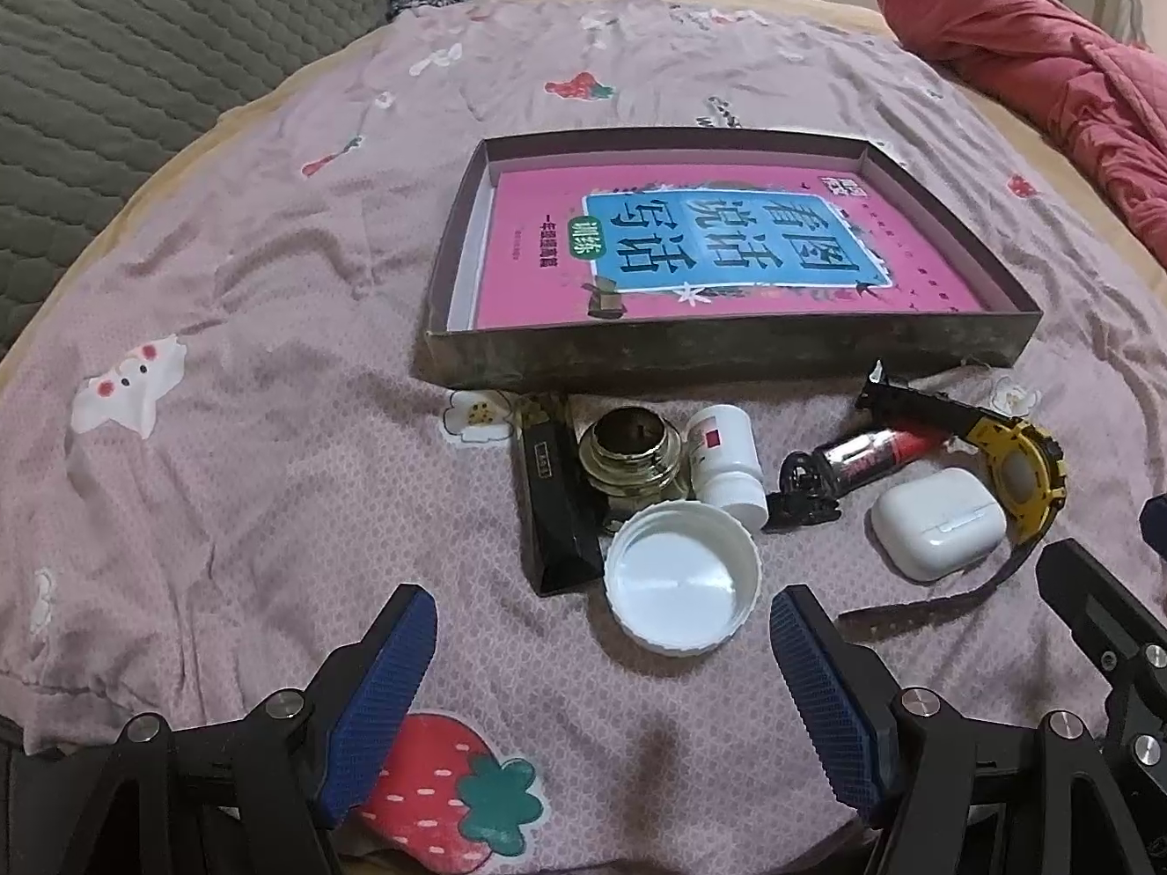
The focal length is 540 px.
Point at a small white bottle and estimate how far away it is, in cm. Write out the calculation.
Pixel: (728, 459)
Edges: (690, 475), (760, 465)
Apparent span = sqrt((760 - 690)^2 + (475 - 465)^2) = 71 px
True span: about 2.6 cm
Depth = focal length * true span / apparent span = 540 * 2.6 / 71 = 19.8 cm
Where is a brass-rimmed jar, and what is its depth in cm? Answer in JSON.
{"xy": [633, 455], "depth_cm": 18.2}
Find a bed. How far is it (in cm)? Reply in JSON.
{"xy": [204, 339], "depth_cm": 24.6}
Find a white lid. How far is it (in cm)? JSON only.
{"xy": [684, 581], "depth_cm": 17.2}
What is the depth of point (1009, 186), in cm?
39.9
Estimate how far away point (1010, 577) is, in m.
0.175
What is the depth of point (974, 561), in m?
0.180
